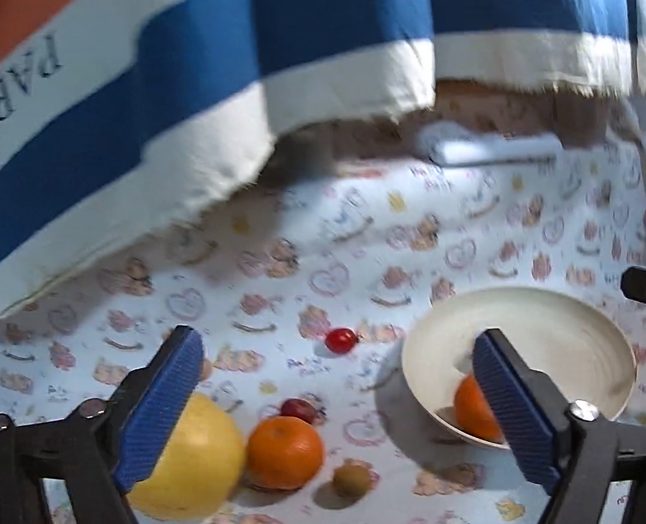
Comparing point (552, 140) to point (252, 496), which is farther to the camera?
point (552, 140)

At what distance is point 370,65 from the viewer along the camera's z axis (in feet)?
0.719

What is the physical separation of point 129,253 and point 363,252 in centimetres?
20.7

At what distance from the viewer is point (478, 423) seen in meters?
0.209

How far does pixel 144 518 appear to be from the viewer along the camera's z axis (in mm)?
192

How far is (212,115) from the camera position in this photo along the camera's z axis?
0.609 feet

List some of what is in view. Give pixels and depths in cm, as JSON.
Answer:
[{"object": "cherry tomato", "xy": [340, 340], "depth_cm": 33.4}, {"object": "cream plate", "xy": [583, 327], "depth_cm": 28.8}, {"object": "big yellow fruit", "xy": [199, 459], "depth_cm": 17.1}, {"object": "dark red fruit", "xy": [298, 409], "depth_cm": 25.9}, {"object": "small brownish fruit", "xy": [352, 479], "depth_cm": 20.2}]

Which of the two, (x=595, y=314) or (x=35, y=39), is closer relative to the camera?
(x=35, y=39)

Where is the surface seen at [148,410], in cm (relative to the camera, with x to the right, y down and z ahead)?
(-4.1, 3.6, 7.7)

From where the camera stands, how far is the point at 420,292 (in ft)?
1.207

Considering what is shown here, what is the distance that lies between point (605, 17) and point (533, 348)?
12.29 inches

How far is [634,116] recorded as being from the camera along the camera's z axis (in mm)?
340

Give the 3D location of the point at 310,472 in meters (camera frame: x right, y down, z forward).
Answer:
(-0.009, 0.131, 0.209)

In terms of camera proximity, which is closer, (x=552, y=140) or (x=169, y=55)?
(x=169, y=55)

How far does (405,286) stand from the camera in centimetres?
36.1

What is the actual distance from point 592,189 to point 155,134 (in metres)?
0.456

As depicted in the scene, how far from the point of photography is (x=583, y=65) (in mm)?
237

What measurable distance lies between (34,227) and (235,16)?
0.683 feet
